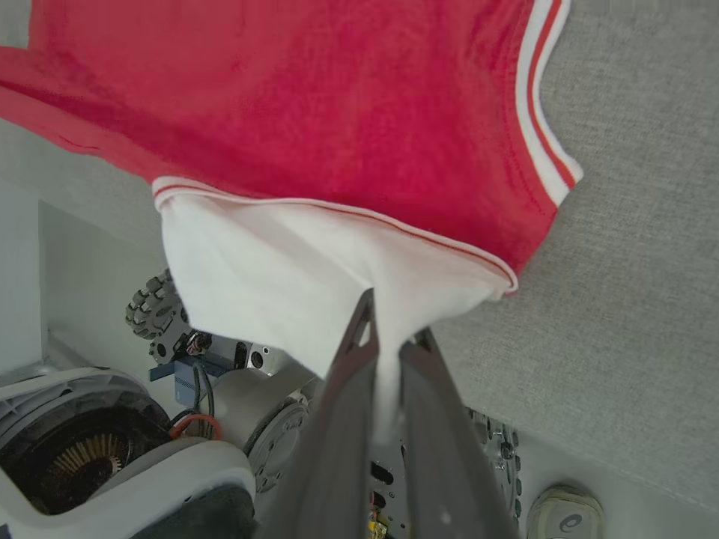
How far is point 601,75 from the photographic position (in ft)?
0.469

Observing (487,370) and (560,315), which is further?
(487,370)

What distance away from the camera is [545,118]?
15.4 cm

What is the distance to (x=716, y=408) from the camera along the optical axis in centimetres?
15.1

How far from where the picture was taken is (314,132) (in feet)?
0.652

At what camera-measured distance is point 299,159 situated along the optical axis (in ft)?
0.676

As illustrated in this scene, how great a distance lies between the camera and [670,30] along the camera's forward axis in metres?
0.131

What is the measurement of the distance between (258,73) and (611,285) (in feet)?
0.685

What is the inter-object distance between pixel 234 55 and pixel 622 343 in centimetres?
25.1

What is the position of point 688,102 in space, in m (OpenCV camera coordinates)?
(0.127, -0.065, 0.133)

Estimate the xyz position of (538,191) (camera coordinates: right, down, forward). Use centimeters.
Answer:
(7.8, -3.4, 15.8)

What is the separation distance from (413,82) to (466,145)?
0.130 ft

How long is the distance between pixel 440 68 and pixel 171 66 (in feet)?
0.572

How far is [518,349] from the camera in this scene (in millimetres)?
185

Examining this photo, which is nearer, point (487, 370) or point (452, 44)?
point (452, 44)

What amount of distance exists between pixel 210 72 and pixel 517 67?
0.567ft

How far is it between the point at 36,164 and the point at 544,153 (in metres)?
0.430

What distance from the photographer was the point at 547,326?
175 millimetres

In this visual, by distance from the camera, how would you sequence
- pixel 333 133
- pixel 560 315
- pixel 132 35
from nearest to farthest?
pixel 560 315
pixel 333 133
pixel 132 35

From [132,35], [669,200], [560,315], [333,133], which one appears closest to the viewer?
[669,200]

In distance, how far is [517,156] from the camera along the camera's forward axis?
15.8 centimetres

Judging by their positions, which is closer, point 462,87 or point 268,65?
point 462,87

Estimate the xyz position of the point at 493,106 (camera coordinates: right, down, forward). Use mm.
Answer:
(59, -72, 159)
